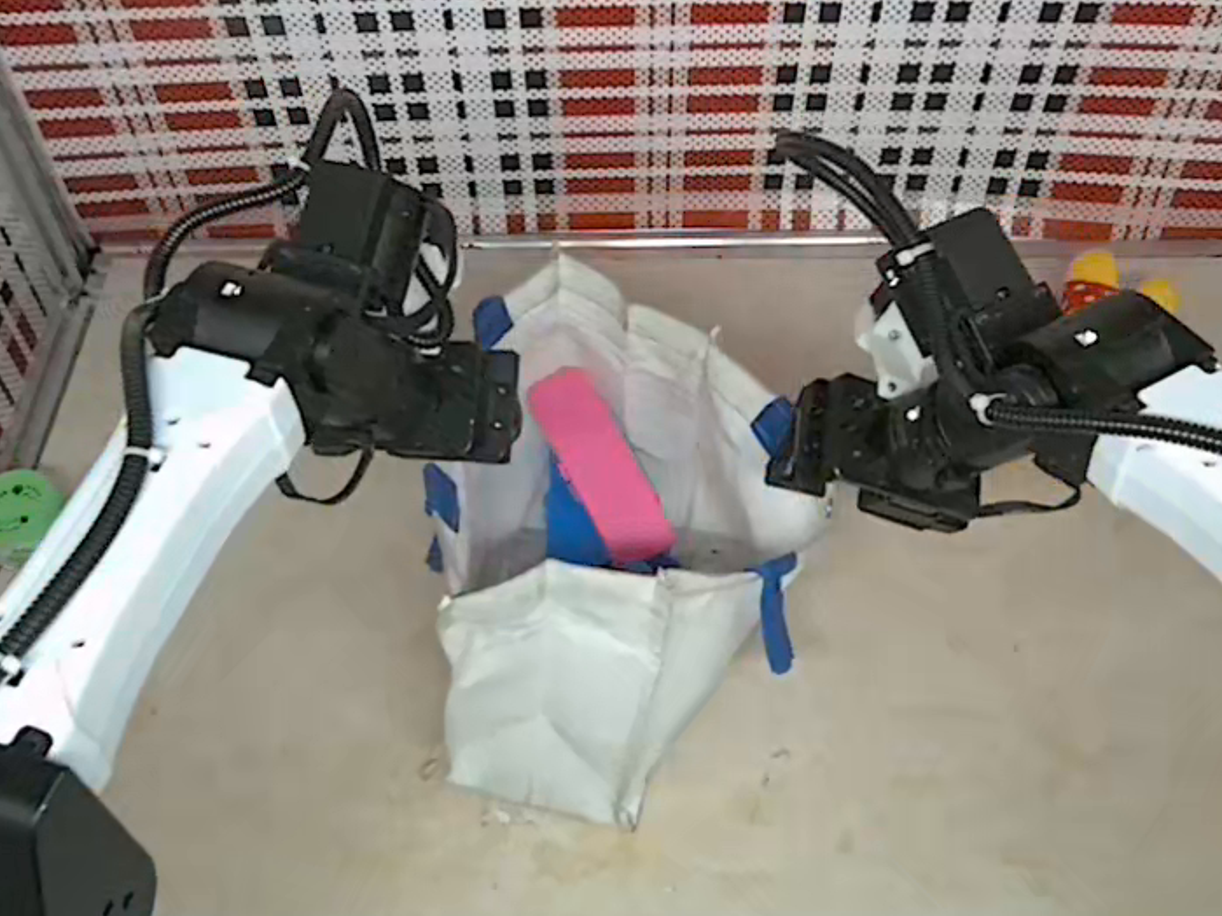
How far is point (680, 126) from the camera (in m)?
1.193
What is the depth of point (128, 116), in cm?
116.1
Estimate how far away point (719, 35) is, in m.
1.109
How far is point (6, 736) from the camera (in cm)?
44.1
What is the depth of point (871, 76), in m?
1.150
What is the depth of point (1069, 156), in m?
1.214
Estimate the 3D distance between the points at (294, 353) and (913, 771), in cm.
57.7
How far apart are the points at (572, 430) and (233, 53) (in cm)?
45.6
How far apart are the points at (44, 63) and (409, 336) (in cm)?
60.4
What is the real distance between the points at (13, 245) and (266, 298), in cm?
75.1
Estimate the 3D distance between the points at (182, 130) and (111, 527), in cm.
77.3
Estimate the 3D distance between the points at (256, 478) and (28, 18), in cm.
71.5
